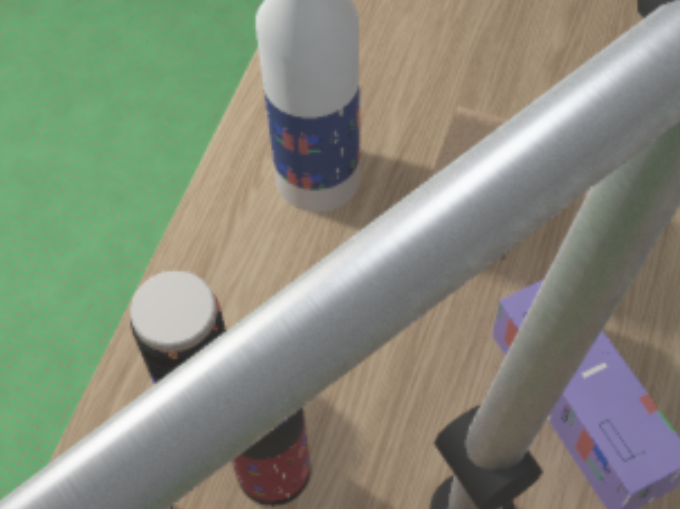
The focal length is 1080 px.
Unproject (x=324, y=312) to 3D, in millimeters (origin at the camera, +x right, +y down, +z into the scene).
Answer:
(-6, 22, 411)

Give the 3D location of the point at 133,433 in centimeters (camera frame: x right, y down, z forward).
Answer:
(-7.8, 6.8, 40.6)

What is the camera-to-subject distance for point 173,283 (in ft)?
3.045

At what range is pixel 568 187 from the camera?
0.426 m

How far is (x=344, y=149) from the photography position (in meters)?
1.022

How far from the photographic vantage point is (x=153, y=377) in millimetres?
976

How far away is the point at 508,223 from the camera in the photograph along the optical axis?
421mm

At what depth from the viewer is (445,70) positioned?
118.7 cm

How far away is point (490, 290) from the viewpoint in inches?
41.19

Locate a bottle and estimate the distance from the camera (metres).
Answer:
(310, 81), 0.921 metres

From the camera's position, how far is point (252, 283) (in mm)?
1056

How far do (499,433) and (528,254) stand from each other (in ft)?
1.222

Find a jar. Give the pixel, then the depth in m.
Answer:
(173, 321), 0.909 m

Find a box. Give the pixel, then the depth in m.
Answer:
[607,420], 0.901 m
